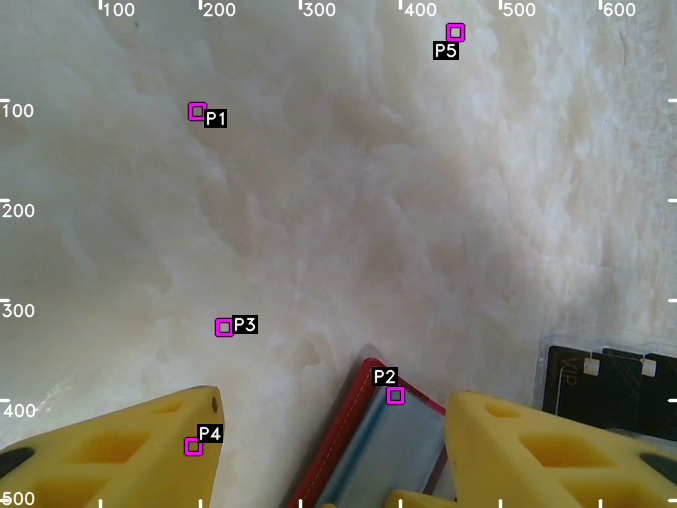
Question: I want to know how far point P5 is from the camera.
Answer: The camera is 203 mm from point P5.

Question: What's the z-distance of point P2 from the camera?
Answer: Point P2 sits about 192 mm away.

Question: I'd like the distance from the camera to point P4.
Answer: About 76 mm from the camera.

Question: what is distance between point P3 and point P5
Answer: approx 176 mm

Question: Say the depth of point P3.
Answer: 144 mm or so.

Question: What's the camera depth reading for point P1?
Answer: Around 131 mm.

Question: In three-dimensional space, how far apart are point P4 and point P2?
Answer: Somewhere around 131 mm.

